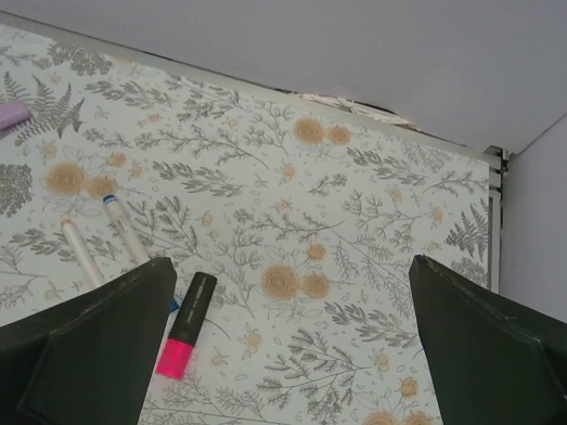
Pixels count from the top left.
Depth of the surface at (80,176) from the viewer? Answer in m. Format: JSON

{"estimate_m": 0.477}

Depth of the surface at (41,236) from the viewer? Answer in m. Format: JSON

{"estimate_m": 0.445}

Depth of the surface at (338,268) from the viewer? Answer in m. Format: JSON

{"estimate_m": 0.481}

